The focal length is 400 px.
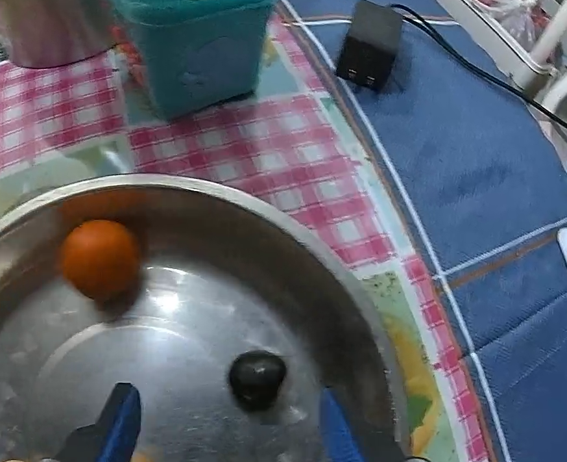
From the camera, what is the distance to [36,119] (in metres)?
0.217

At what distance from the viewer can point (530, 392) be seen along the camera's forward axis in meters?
0.193

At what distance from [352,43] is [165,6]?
12.9cm

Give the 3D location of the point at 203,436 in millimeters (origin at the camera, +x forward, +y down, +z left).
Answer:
(158, 91, 34)

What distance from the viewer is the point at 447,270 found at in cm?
21.6

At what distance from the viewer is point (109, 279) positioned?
0.157 meters

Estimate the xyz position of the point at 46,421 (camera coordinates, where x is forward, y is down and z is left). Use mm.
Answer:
(146, 87, 110)

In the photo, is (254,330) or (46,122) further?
(46,122)

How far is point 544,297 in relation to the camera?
0.733 feet

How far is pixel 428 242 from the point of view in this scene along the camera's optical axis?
0.727ft

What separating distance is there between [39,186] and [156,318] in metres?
0.108

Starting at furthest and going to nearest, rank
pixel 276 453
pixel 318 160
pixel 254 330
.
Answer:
pixel 318 160 > pixel 254 330 > pixel 276 453

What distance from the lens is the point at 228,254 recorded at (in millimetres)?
185

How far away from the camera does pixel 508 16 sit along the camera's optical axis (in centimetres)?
36.3

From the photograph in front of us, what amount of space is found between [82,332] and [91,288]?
31 millimetres

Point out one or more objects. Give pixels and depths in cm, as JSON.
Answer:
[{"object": "steel bowl", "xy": [359, 312], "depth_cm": 16.2}, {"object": "dark plum", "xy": [257, 378], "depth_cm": 15.5}, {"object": "orange", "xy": [100, 260], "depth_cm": 15.2}, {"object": "black adapter", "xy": [369, 49], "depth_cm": 23.9}, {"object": "teal box", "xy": [197, 39], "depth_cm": 18.1}]

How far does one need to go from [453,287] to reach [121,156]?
0.203 m

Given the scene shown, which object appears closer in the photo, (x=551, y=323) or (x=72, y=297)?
(x=72, y=297)
